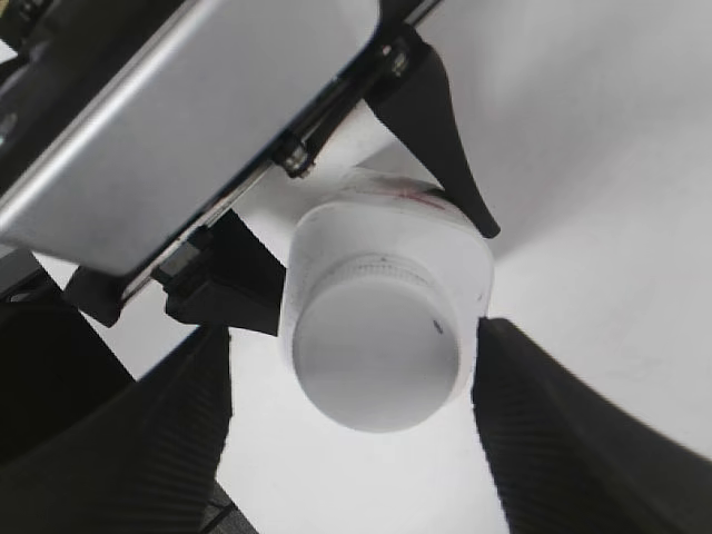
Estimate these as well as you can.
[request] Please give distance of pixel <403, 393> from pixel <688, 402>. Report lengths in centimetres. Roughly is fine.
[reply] They're about 17 cm apart.
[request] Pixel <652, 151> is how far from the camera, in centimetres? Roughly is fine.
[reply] Estimated at 22 cm.
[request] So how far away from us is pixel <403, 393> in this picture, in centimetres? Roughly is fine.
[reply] 13 cm.
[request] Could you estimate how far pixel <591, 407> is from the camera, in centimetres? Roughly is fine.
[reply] The camera is 8 cm from pixel <591, 407>.
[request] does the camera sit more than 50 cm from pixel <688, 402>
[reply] nope
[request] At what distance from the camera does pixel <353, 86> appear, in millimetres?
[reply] Close to 161 mm.
